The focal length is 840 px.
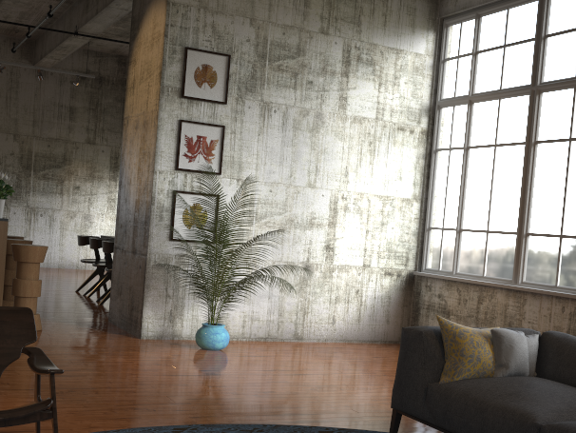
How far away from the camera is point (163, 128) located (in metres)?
9.70

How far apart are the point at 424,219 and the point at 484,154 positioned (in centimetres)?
137

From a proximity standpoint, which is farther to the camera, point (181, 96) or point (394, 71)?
point (394, 71)

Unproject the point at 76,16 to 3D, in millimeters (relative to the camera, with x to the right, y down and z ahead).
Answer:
(-3876, -3652, 15732)

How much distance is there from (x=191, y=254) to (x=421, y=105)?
395 centimetres

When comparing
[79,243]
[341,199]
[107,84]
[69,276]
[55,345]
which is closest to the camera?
[55,345]

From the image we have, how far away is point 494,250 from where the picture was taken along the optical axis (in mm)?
9966

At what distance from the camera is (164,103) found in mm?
9699

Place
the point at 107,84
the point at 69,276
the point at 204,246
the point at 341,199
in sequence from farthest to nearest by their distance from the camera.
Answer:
the point at 107,84 → the point at 69,276 → the point at 341,199 → the point at 204,246

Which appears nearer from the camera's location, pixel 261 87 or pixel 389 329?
pixel 261 87

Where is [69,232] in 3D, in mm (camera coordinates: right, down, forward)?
(-5229, 394, 20303)

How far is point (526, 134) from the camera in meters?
9.60

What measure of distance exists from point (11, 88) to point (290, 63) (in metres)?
11.3

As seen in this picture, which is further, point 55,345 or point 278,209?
point 278,209

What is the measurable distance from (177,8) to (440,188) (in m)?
4.04

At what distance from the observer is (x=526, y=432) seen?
439 cm

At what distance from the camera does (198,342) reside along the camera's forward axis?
30.2ft

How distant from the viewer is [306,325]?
34.7ft

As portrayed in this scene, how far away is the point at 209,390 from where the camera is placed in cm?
699

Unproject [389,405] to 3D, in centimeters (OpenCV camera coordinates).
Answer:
(85, 158, 696)

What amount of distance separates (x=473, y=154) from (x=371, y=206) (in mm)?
1453

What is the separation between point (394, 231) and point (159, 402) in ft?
17.8

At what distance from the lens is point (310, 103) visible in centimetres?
1051
